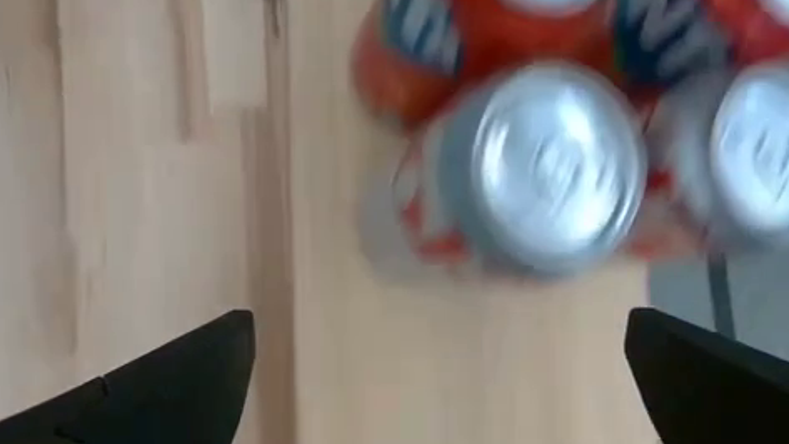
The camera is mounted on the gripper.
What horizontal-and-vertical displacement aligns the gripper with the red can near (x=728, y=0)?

Lining up the fingers on the red can near (x=728, y=0) means moving them 0.104 metres to the right and 0.067 metres up.

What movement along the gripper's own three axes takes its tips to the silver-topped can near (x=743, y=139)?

My fingers reach the silver-topped can near (x=743, y=139) once I move 0.102 metres to the right, 0.024 metres up and 0.080 metres forward.

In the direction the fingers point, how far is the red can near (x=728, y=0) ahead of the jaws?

Only counting the approach direction, the red can near (x=728, y=0) is forward of the fingertip plane by 0.107 metres.

